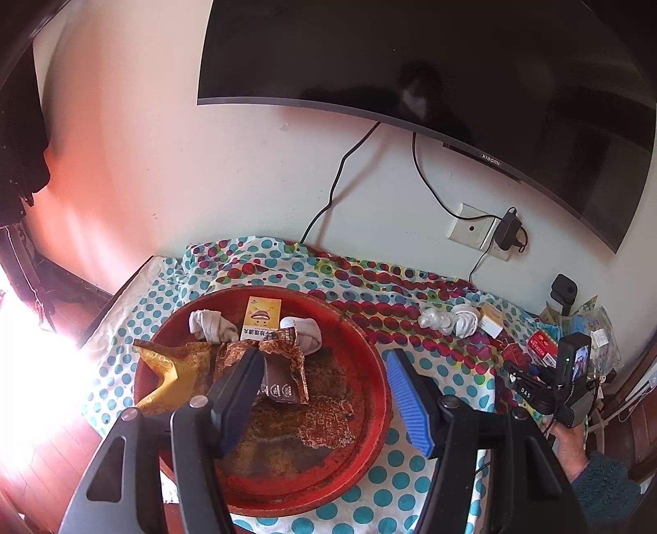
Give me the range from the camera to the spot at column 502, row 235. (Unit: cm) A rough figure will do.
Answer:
41 cm
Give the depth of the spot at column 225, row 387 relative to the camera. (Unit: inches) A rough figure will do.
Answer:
3 in
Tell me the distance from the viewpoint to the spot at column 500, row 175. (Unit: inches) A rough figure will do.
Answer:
15 in
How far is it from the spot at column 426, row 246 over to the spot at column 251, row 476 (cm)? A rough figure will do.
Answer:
52 cm
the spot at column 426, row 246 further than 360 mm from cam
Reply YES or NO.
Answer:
YES
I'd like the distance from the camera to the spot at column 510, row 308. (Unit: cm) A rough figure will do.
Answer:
52 cm
